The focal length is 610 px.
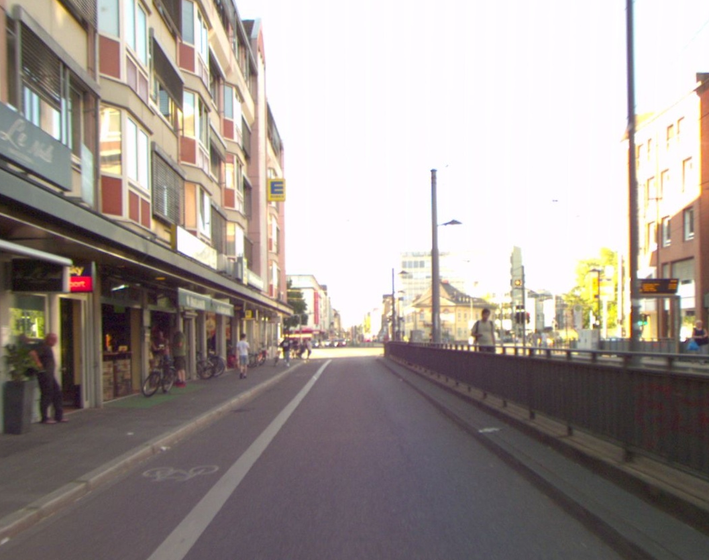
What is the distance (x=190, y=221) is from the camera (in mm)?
20484

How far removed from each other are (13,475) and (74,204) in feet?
14.9

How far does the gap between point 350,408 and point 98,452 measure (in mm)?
6376

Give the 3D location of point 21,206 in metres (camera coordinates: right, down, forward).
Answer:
(-4.31, -0.90, 8.00)

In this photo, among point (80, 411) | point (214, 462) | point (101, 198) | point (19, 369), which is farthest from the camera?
point (101, 198)

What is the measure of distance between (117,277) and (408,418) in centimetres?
730

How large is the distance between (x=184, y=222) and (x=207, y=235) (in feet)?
7.27

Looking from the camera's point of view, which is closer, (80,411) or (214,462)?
(214,462)

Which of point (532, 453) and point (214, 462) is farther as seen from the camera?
point (214, 462)

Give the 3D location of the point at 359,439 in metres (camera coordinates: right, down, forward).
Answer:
(0.05, 2.62, 9.71)

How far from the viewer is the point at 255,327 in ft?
113

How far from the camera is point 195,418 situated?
12.3 meters

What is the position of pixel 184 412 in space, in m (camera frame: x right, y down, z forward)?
(-3.70, 2.90, 12.90)

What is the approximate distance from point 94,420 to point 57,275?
359 centimetres

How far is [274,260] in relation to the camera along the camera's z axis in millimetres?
40499

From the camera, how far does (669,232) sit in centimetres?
4385

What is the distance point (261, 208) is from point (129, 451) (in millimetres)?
25587

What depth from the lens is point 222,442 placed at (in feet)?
32.4

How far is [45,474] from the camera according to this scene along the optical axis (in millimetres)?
7183

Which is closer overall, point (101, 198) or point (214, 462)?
point (214, 462)

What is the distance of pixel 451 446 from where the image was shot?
8.69m

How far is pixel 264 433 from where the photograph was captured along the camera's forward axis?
1058cm

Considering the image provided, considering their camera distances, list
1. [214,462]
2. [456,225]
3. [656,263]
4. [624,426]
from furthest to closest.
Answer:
[656,263] > [456,225] > [214,462] > [624,426]
